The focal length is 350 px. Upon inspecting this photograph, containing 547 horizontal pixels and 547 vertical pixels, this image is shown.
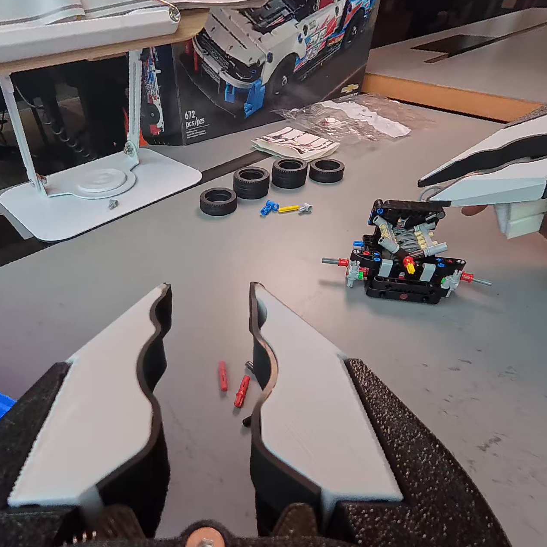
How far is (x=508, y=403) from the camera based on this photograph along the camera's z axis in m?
0.237

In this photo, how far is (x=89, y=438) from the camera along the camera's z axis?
63 millimetres

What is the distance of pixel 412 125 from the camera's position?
0.642 meters

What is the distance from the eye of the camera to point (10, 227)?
0.365m

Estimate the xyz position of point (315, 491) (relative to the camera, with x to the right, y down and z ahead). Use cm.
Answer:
(0.7, 4.1, 6.1)

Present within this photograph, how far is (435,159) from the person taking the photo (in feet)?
1.792

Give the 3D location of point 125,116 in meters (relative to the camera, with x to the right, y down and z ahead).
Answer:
(-0.826, -0.823, 1.947)

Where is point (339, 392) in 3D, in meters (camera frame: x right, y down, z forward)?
(0.015, 0.030, 0.085)

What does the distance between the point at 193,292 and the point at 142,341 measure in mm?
208

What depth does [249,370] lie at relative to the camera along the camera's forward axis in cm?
23.8

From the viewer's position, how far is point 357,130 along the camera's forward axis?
0.593 m

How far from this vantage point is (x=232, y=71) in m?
0.563

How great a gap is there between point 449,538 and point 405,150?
22.60 inches

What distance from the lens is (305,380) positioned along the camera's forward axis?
3.42 inches
